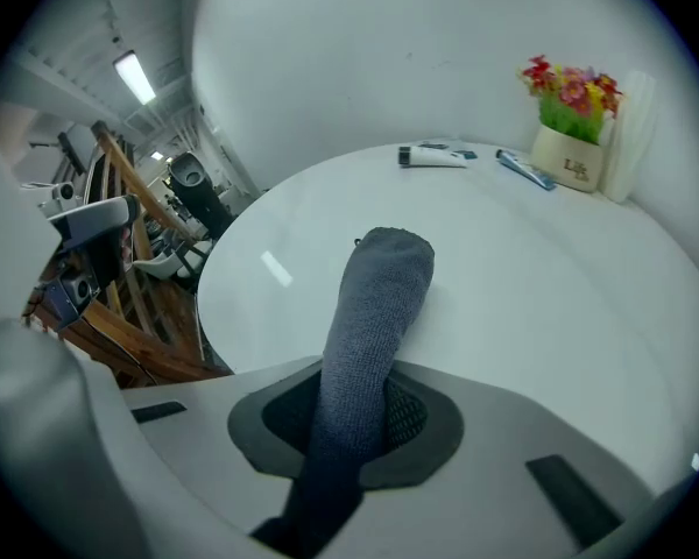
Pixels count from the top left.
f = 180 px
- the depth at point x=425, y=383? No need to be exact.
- 6 cm
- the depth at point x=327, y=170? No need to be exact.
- 39 cm
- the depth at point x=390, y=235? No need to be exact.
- 12 cm
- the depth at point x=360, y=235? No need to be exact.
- 20 cm
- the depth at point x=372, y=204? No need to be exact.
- 23 cm
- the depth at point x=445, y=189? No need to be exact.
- 21 cm
